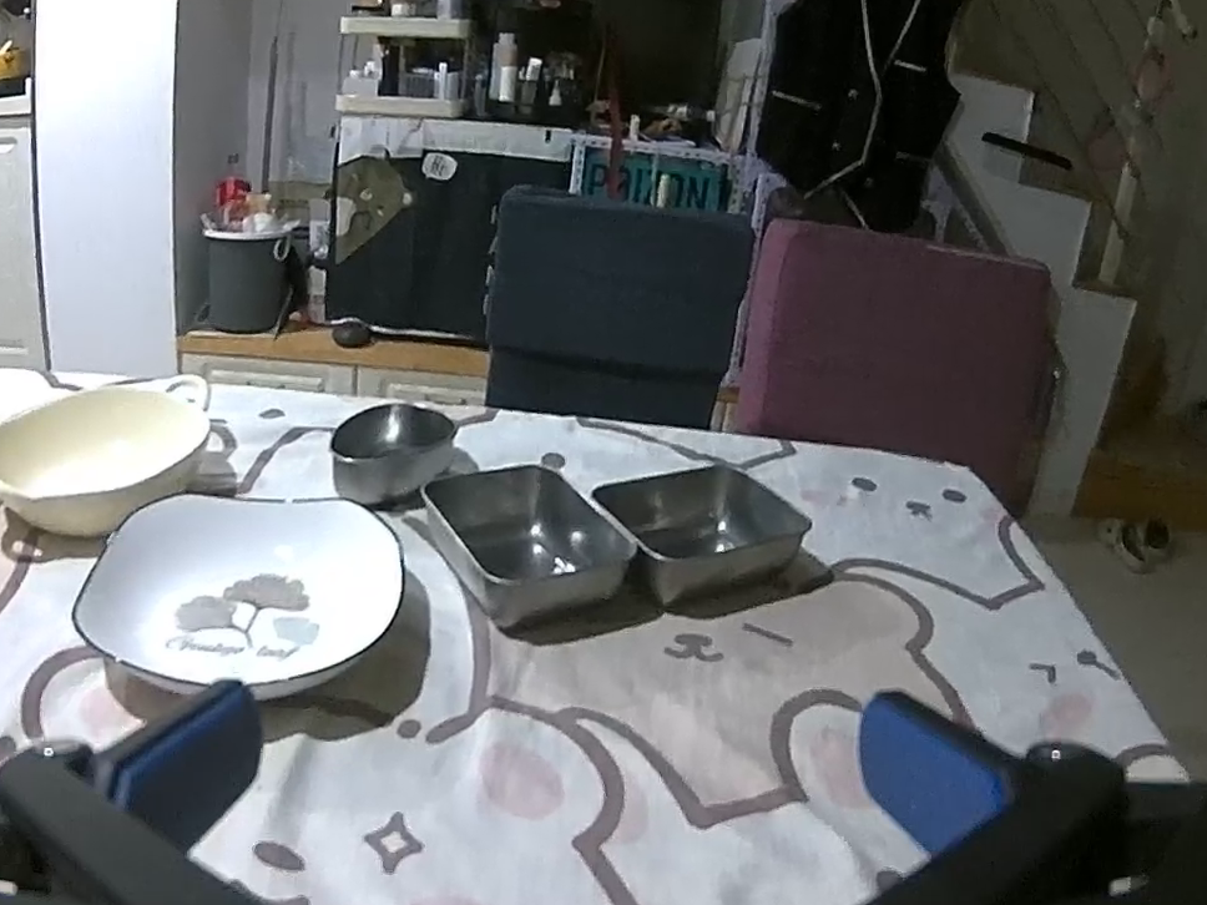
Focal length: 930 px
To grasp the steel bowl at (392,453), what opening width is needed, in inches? The physical width of the steel bowl at (392,453) comes out to 3.8 in.
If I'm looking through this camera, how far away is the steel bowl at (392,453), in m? Measured from the camera, the steel bowl at (392,453) is 0.669 m away.
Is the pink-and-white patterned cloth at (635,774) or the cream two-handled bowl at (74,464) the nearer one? Of the pink-and-white patterned cloth at (635,774) and the cream two-handled bowl at (74,464), the one in front from the camera's view is the pink-and-white patterned cloth.
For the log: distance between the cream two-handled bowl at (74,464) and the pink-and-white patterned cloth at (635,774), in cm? The pink-and-white patterned cloth at (635,774) lies at a distance from the cream two-handled bowl at (74,464) of about 51.4 cm.
